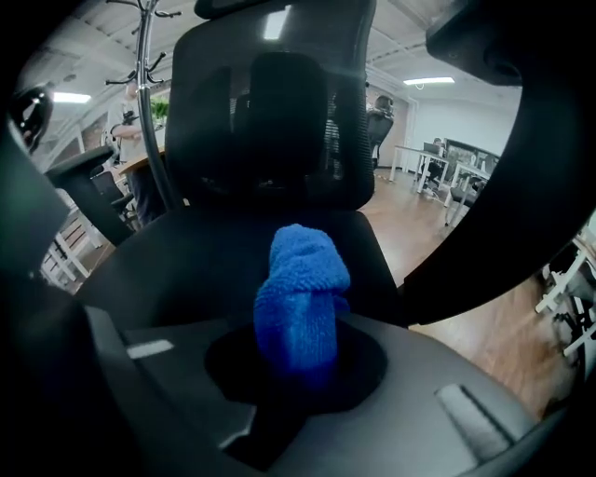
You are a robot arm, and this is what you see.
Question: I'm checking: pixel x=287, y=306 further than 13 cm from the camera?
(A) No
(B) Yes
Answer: A

